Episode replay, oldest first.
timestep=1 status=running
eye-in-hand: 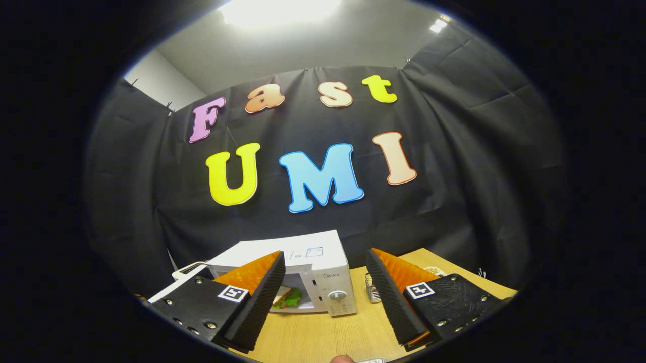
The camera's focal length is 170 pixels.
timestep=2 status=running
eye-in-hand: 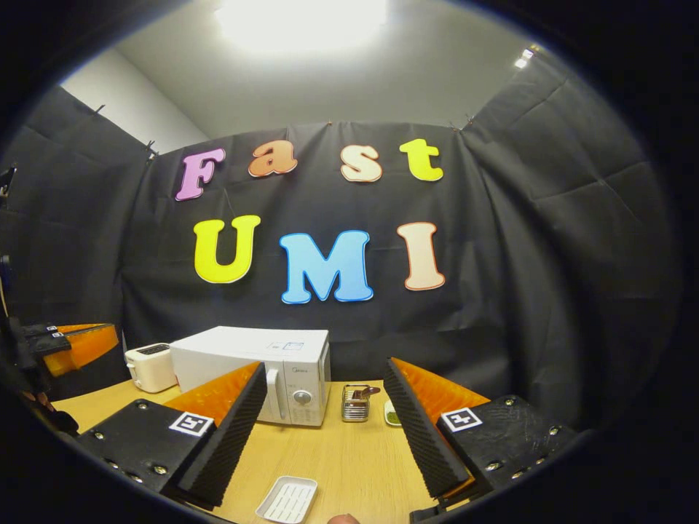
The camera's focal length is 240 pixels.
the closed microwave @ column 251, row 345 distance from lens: 54 cm.
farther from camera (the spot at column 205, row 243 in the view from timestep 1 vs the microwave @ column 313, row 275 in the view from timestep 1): The spot at column 205, row 243 in the view from timestep 1.
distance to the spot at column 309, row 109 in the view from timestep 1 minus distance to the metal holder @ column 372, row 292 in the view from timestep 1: 40 cm.
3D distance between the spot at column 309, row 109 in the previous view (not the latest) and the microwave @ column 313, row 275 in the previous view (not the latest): 82 cm.
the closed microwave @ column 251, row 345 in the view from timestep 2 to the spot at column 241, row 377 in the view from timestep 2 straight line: 50 cm.
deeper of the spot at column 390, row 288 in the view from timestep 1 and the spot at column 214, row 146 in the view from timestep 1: The spot at column 214, row 146 in the view from timestep 1.
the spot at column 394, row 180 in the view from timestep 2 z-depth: 96 cm.
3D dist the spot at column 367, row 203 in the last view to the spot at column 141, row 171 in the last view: 135 cm.
